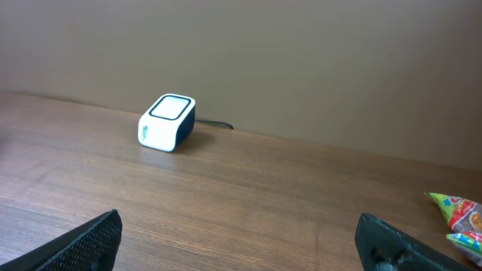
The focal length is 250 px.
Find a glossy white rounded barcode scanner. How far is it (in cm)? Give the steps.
Position in the image: (166, 121)
Endpoints: (142, 115), (192, 128)
Apparent size = √((192 − 142)² + (128 − 115)²) = 52 px
Real size ≈ 11.0 cm
Distance from the camera = focal length × real size / apparent size = 250 × 11.0 / 52 = 52.9 cm
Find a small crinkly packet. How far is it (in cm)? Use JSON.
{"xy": [461, 210], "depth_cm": 36.6}
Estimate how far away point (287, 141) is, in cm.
61.3
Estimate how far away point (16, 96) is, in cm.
70.8
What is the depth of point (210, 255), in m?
0.299
